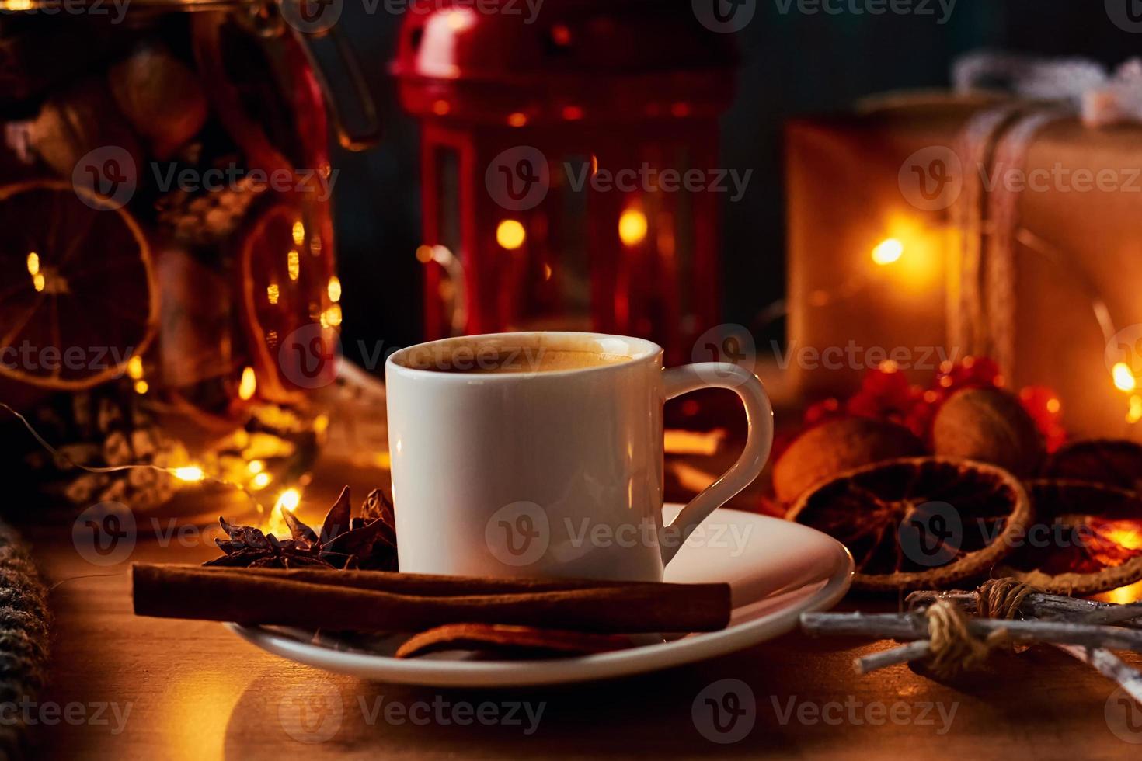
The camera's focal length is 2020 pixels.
(1) what is distance of the star anise seen at <320, 543> to the camera
I need it in millimetres. Roughly is fine.
Solution: The camera is 422mm from the star anise seen at <320, 543>.
(2) How far would I have to move to get from the spot at <71, 554> to the star anise seen at <320, 543> in a straight line? I need it in millimetres. Roughly is fine.
Solution: My estimate is 99mm.
(3) camera to the dried orange slice seen at <918, 519> distance pls
I need it in millimetres. Roughly is fine.
Solution: It's 455mm away.
(4) Range to the spot at <609, 502>? I need it in millimetres. Roughly is fine.
Solution: Maybe 396mm.
